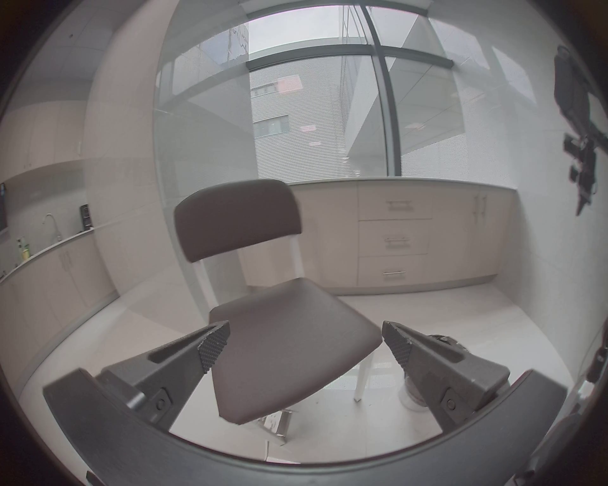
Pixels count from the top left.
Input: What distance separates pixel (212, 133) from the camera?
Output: 769 mm
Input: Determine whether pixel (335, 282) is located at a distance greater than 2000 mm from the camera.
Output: no
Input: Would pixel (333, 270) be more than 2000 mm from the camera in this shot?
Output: no
